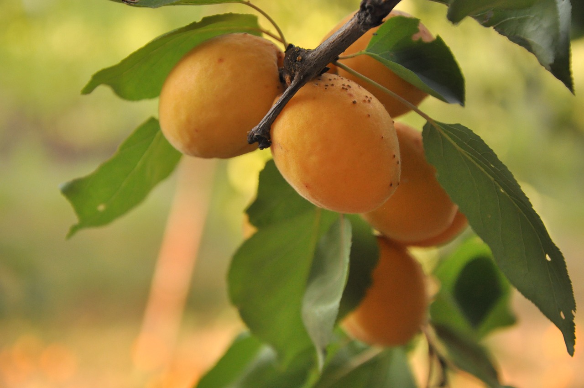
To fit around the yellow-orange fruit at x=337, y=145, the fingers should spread forty-four millimetres.
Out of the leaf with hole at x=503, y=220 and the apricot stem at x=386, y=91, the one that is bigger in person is the leaf with hole.
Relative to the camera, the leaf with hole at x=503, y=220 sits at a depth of two hundred fifty-eight millimetres.
